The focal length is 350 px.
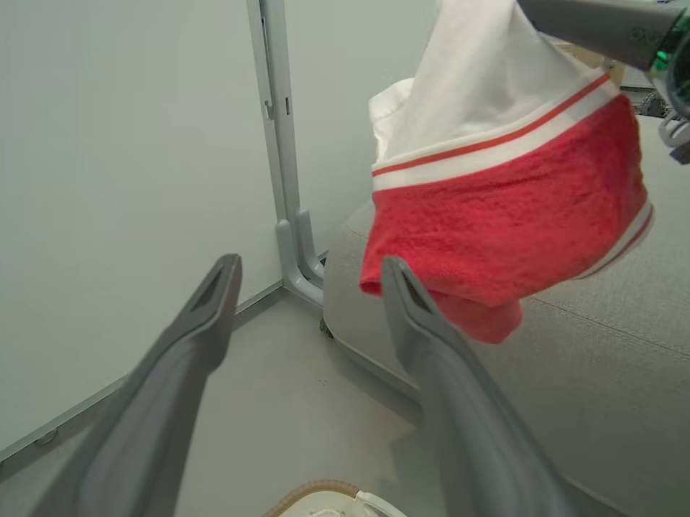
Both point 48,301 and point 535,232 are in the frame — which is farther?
point 48,301

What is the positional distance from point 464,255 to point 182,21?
61.7cm

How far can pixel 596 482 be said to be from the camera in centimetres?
43.6

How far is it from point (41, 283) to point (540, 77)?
2.273 ft

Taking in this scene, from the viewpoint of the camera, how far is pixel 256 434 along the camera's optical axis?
64.5 cm

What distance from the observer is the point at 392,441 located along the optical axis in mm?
641

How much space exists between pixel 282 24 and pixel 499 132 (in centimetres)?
67.3

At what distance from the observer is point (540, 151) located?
0.189 meters

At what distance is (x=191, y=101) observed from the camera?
607 mm

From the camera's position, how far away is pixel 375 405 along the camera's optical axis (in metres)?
0.706

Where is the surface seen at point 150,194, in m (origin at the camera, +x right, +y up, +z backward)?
(-0.354, 0.120, -0.603)

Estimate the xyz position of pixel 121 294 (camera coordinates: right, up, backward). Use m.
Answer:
(-0.428, -0.067, -0.618)

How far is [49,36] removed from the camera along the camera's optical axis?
42.0 centimetres

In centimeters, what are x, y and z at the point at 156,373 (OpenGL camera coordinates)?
(-3.9, -2.4, -6.8)

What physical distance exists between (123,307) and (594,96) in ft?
2.408

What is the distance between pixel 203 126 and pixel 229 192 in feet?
0.466

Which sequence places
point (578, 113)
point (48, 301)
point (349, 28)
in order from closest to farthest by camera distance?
point (578, 113) < point (48, 301) < point (349, 28)

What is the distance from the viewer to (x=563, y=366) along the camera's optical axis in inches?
16.68

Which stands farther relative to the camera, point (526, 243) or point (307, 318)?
point (307, 318)

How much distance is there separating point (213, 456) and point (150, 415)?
0.673 metres

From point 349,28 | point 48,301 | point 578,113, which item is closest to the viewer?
point 578,113

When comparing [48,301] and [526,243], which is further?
[48,301]

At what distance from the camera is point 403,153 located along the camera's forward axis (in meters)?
0.223
